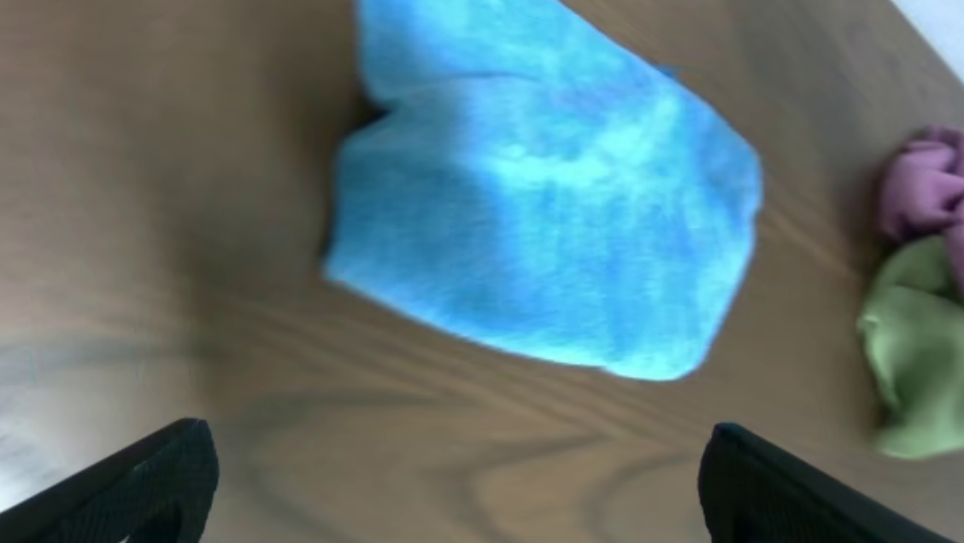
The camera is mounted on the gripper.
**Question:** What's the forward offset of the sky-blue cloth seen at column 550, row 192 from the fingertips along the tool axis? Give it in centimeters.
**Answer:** 22.4 centimeters

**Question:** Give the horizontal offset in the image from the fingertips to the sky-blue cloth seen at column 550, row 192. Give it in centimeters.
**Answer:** right 5.6 centimeters

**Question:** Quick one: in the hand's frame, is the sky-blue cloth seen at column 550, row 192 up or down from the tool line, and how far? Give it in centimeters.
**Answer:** down 2.8 centimeters

